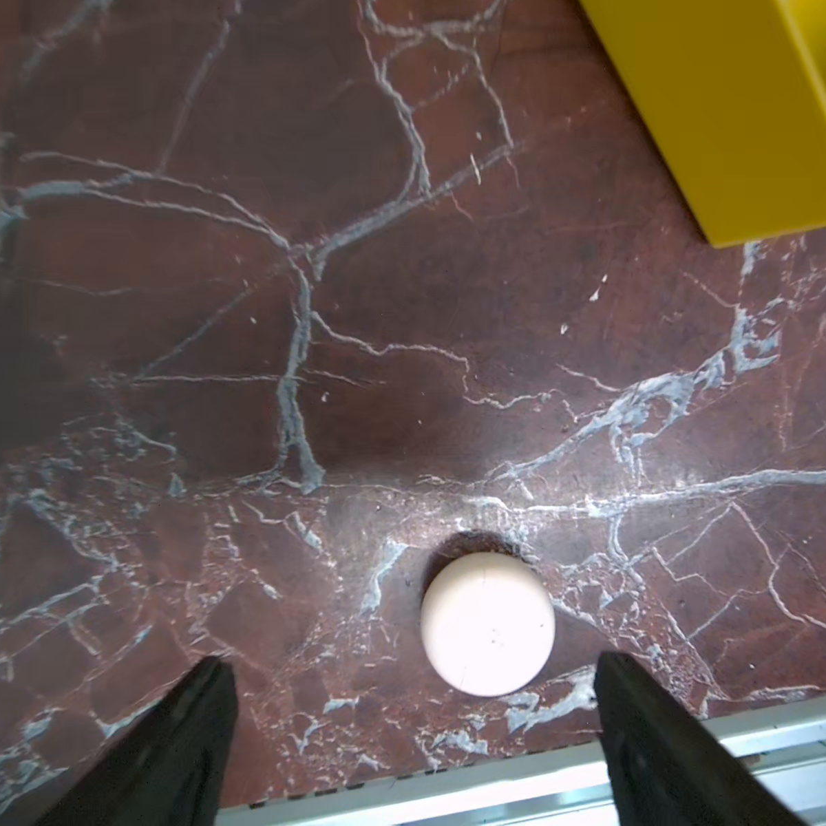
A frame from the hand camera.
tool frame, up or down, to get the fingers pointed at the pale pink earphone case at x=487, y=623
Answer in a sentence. In gripper coordinates, pointing straight at the pale pink earphone case at x=487, y=623 requires the gripper to move down.
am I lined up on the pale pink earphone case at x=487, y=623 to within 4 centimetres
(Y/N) N
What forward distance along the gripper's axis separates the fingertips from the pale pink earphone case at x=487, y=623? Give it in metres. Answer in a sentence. For the fingertips to be even with the pale pink earphone case at x=487, y=623, the arm must advance 0.051 metres.
